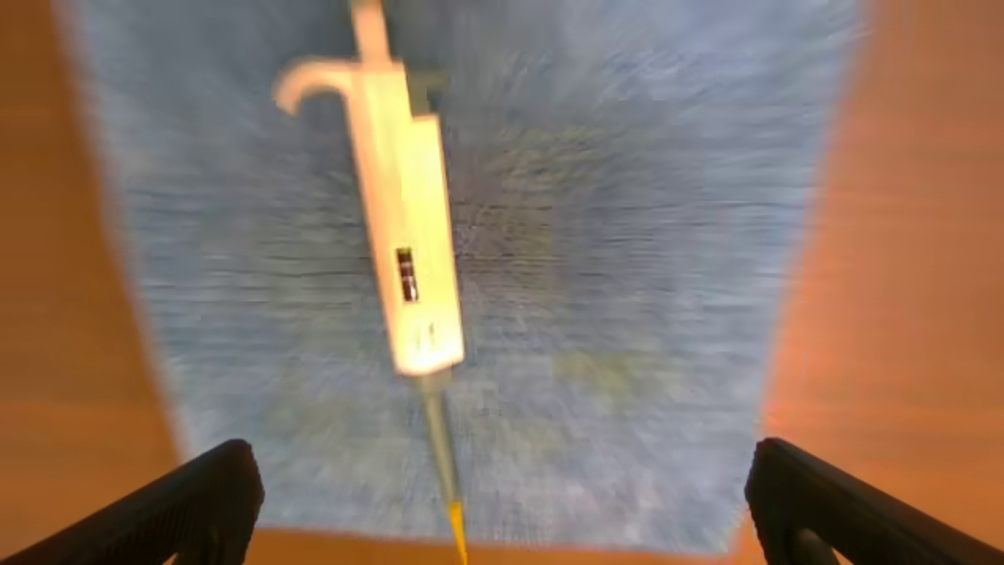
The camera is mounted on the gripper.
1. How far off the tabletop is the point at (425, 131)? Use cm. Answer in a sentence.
It's 2 cm up.
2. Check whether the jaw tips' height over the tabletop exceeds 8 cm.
Yep.
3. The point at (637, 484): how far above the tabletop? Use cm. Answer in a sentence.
Its height is 0 cm.
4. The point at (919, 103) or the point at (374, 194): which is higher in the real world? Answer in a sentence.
The point at (374, 194) is higher.
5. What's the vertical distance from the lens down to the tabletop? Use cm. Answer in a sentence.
The camera is at 22 cm.
